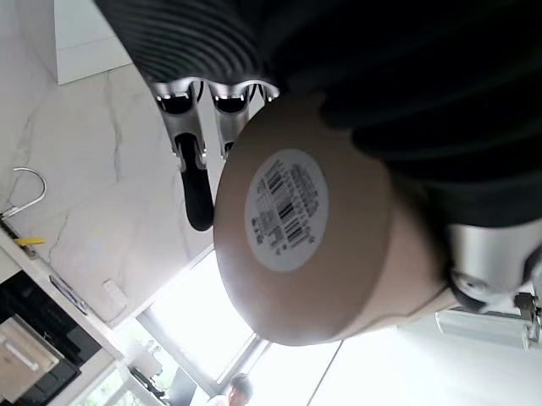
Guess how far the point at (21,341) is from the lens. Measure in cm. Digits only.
110.9
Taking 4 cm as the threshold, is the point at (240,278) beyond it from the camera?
Yes
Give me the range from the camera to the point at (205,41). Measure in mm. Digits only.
70
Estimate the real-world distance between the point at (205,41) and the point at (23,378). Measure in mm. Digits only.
1636
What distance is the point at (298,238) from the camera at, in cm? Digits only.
7.8
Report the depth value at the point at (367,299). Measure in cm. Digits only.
6.4
